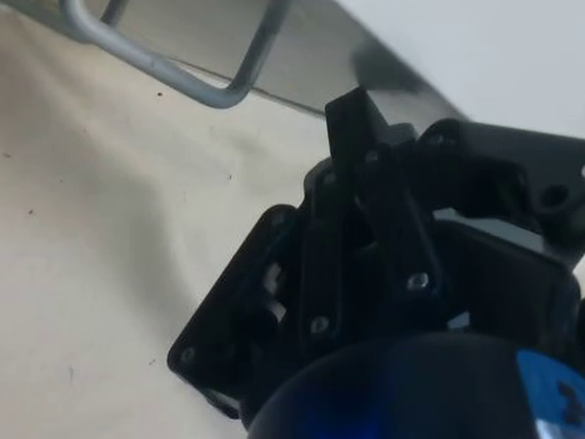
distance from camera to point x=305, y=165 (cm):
68
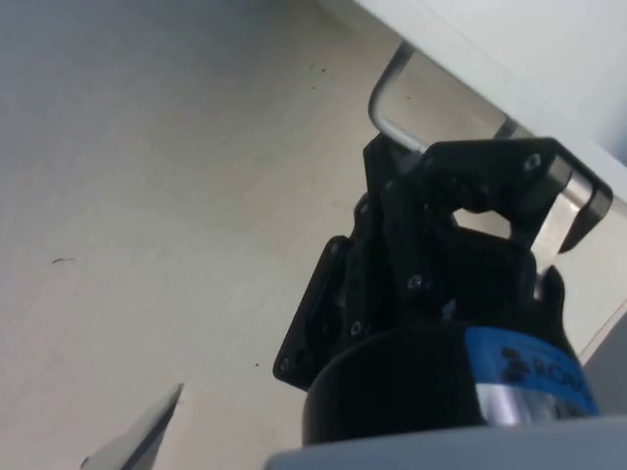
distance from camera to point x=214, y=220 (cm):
51
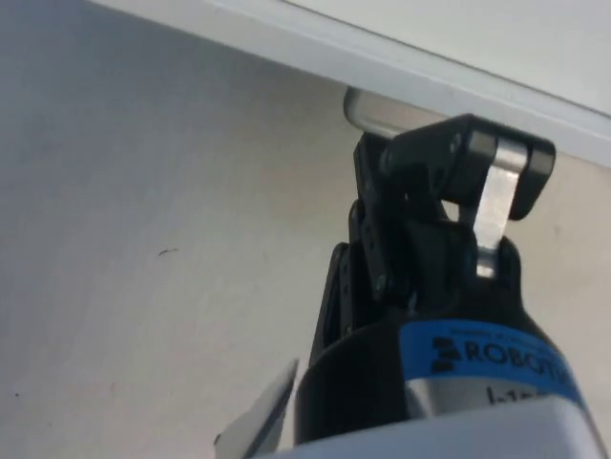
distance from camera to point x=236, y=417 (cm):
53
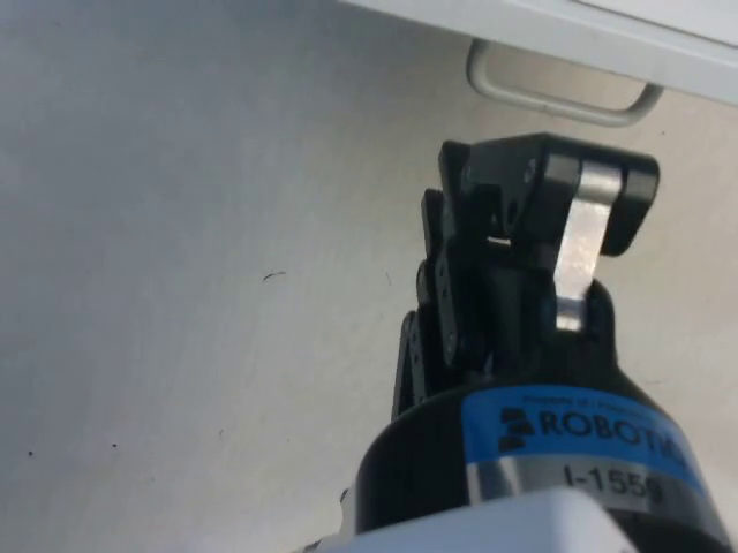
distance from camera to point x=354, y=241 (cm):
48
